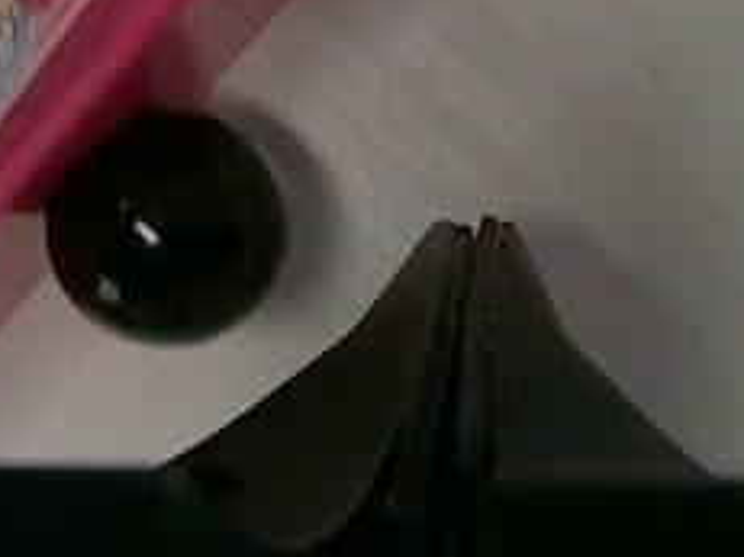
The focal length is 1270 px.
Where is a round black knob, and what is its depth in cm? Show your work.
Position in the image: (165, 223)
Opposite edges: (88, 313), (252, 149)
Size in the image = √((252 - 88)² + (313 - 149)²) = 232 px
True size ≈ 2.9 cm
Distance = focal length · true size / size in the image = 1270 · 2.9 / 232 = 15.9 cm
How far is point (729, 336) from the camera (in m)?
0.174
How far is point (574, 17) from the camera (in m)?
0.172
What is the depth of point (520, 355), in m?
0.100
